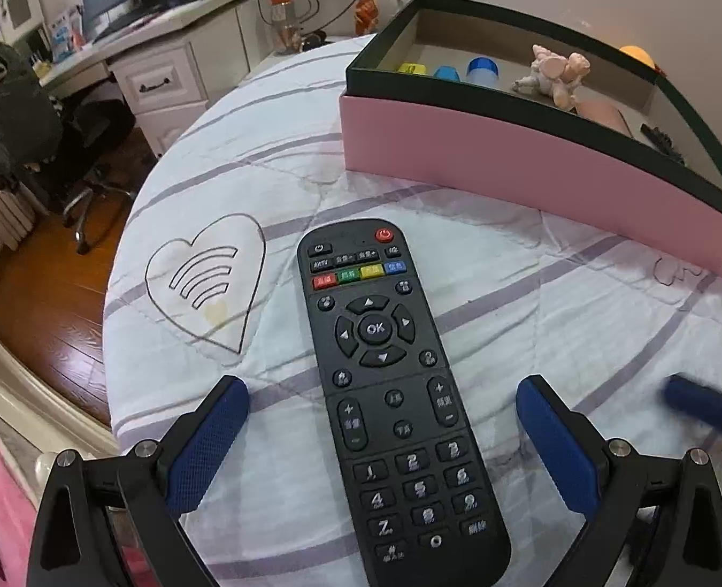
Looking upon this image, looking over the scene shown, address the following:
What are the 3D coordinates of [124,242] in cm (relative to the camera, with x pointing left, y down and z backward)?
(13.5, -2.7, -15.1)

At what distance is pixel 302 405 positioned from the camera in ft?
0.360

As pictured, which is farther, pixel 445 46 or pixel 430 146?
pixel 445 46

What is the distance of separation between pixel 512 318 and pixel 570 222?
7.5 centimetres

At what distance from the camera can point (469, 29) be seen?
9.32 inches

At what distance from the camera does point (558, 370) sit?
112 mm

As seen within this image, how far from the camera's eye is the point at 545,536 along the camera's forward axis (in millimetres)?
80

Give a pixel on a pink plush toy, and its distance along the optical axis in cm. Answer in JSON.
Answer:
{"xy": [553, 70], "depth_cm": 15.5}

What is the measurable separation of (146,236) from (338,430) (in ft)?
0.463

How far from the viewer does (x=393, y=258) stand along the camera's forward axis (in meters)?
0.127

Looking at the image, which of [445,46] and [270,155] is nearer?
[270,155]

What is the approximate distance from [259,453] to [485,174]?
0.514ft

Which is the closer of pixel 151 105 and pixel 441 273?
pixel 441 273

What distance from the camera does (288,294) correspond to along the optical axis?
0.429 ft

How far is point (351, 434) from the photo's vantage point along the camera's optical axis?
0.308 feet

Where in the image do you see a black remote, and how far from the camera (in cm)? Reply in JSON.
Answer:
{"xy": [388, 386], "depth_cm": 10.1}

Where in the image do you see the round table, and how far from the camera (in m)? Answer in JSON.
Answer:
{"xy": [575, 306], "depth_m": 0.125}

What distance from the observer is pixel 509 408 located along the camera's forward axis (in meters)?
0.106

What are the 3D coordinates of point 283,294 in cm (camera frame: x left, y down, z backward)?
(3.1, 0.0, -13.1)

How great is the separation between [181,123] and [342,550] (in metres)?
1.007
